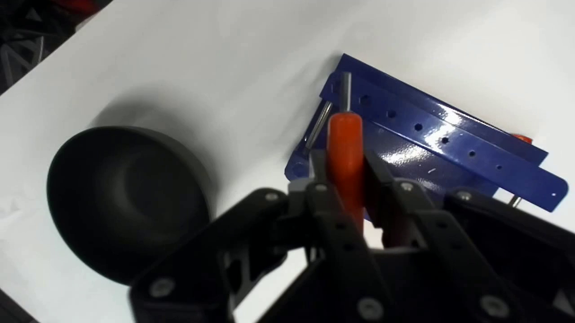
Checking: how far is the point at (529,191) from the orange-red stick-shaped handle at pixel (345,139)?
About 8.5in, straight-line.
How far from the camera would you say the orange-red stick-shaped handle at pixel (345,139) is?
That's 6.0in.
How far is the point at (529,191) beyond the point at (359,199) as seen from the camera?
4.9in behind.
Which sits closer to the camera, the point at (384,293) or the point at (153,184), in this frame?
The point at (384,293) sits closer.
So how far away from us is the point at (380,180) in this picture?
5.3in from the camera.
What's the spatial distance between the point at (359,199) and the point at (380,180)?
Looks like 0.7in.
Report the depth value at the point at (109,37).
Estimated at 14.1in.
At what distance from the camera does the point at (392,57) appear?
Estimated at 12.7in.
